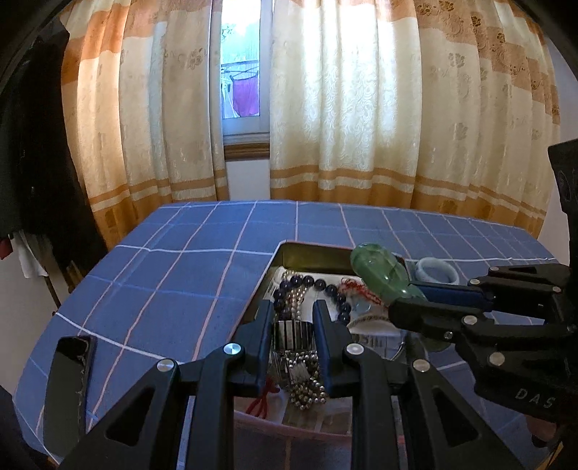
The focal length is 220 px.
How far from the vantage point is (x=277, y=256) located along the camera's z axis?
0.256 metres

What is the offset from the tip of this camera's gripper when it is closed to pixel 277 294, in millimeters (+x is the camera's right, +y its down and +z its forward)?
(-14, 11, 94)

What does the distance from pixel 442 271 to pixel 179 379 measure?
0.347 m

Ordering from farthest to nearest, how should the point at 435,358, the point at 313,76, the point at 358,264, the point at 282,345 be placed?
the point at 313,76
the point at 435,358
the point at 358,264
the point at 282,345

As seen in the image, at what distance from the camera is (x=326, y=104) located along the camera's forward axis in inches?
23.11

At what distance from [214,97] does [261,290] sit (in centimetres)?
72.8

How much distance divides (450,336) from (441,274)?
9.68 inches

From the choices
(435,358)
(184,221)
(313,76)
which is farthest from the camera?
(313,76)

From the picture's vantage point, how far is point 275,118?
2.066ft

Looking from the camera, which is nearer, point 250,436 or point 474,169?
point 250,436

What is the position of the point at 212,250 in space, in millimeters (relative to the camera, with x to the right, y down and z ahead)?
(-119, 0, 323)

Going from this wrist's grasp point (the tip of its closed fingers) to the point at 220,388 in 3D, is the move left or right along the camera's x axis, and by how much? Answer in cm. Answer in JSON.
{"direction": "left", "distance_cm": 2.2}

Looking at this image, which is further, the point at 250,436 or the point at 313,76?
the point at 313,76

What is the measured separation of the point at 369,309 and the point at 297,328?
0.145m

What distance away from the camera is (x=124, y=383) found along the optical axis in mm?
135

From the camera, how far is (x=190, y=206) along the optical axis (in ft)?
1.564

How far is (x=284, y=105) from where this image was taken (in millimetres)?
611

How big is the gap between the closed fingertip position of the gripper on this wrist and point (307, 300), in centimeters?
11.7

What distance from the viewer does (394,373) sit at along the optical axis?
0.066 metres

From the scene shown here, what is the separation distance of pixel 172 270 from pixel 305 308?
191mm

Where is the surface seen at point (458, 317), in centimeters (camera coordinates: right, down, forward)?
(8.2, 3.3, 8.3)

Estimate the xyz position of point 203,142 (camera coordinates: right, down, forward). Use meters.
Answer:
(-0.285, -0.351, 0.626)

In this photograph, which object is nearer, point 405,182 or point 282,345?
point 282,345

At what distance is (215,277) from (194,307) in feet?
0.177

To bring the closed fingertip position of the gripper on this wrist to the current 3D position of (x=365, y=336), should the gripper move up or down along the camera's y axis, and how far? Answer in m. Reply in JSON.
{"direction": "down", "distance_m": 0.051}

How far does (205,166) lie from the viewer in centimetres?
67.2

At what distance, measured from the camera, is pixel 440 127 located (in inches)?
24.52
